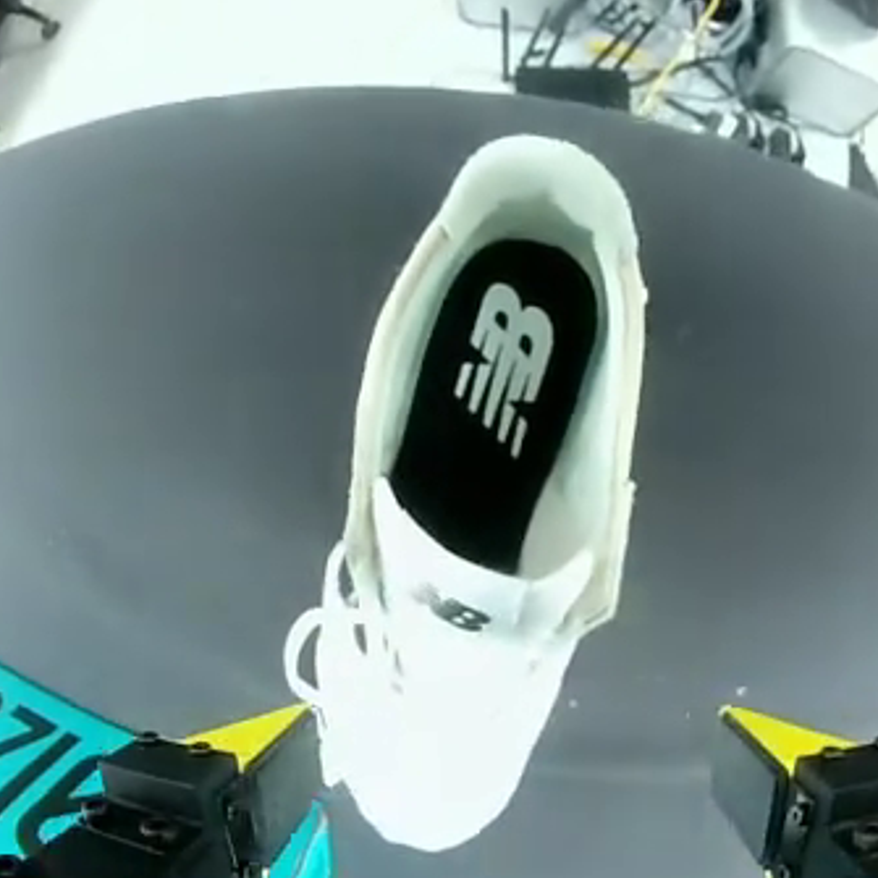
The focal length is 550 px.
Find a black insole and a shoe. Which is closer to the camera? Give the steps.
Black insole: pixel (512, 339), depth ≈ 18.9 cm
Shoe: pixel (501, 496), depth ≈ 21.0 cm
Compare the depths: 18.9 < 21.0
Closer to the camera: black insole
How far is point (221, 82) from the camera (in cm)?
83.8
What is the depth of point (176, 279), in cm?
22.5
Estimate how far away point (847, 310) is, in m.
0.230
